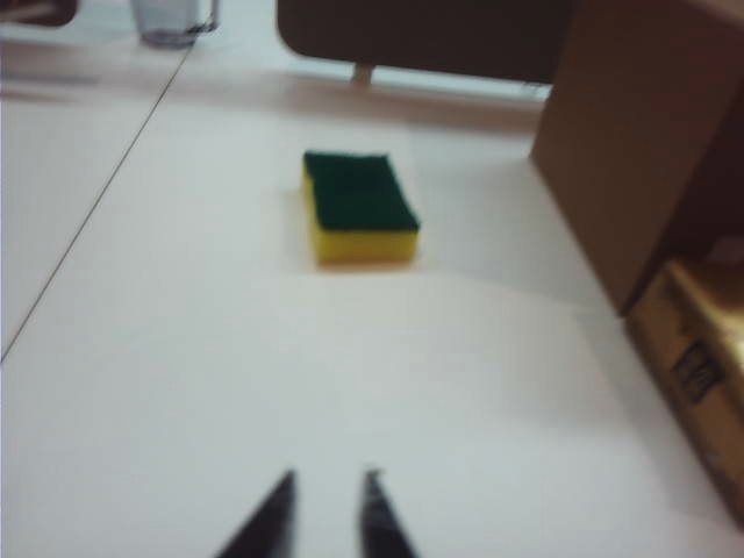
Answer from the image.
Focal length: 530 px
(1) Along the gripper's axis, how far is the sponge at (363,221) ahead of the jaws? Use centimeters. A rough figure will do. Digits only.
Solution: 26
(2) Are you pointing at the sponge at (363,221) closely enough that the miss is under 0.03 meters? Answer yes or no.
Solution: no
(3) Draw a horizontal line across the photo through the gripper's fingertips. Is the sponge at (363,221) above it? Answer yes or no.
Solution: yes
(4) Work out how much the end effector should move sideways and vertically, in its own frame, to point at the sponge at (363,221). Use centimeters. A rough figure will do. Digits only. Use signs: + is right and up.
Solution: -1, -6
